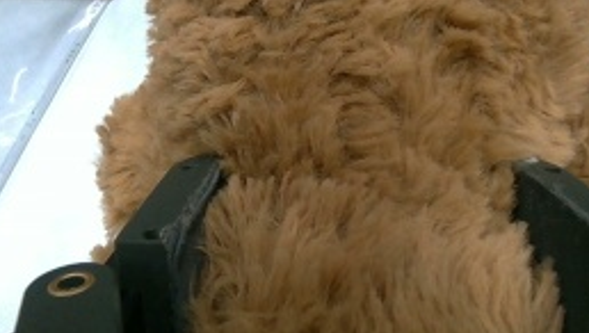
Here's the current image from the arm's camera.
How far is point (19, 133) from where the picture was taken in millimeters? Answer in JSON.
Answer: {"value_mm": 245}
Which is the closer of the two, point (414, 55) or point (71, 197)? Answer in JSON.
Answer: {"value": "point (414, 55)"}
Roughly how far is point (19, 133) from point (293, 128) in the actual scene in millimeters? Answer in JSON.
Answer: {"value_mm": 198}
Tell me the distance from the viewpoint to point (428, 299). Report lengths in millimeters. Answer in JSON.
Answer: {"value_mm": 81}
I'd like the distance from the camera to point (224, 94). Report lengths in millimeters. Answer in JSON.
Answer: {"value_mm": 107}
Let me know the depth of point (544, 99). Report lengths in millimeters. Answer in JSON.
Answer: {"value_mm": 107}
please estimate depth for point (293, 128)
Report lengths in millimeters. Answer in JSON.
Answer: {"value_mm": 99}
